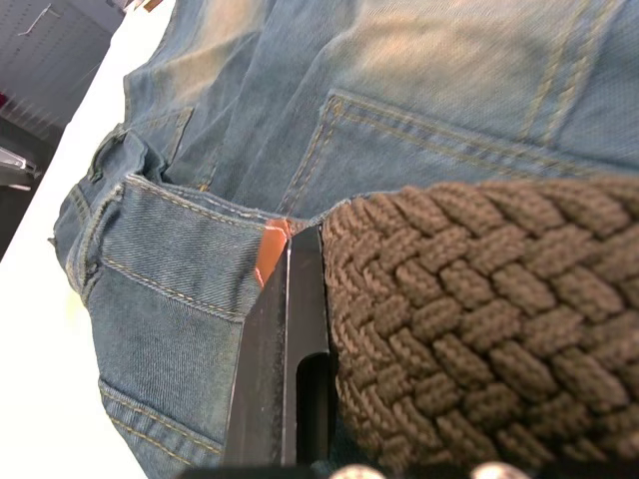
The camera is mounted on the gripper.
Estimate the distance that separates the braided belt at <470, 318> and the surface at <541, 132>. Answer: ~9.8 centimetres
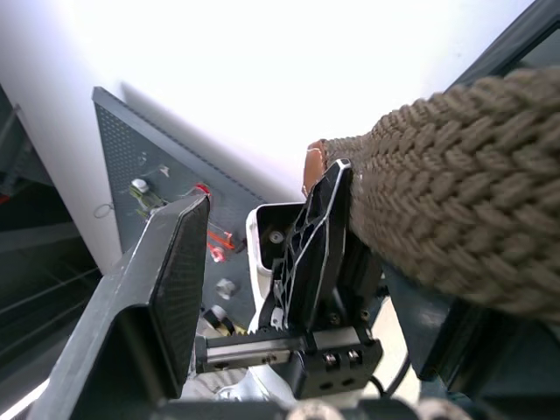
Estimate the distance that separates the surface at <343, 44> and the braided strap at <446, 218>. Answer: ~73.8 centimetres
